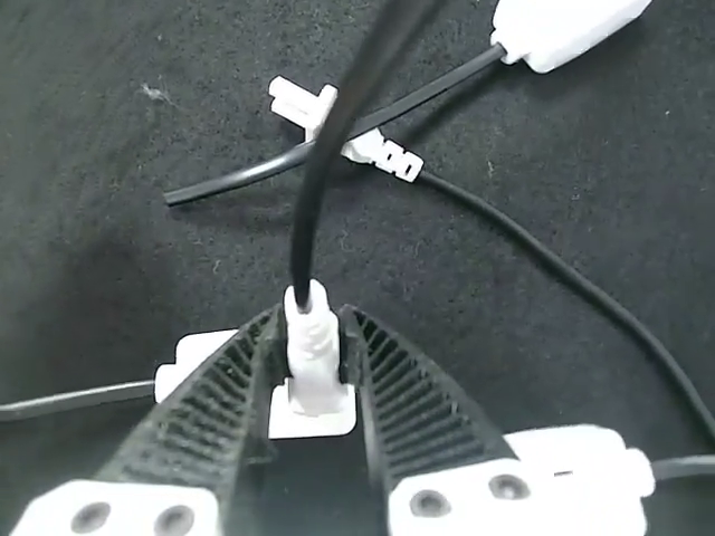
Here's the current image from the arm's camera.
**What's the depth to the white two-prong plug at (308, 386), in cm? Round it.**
12cm

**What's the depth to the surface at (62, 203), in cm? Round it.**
17cm

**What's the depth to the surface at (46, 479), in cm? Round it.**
15cm

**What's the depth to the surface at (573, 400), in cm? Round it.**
15cm

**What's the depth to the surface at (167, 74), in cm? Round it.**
18cm

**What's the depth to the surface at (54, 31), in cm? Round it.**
19cm

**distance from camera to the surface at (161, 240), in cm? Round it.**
17cm

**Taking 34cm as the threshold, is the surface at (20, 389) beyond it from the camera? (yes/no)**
no

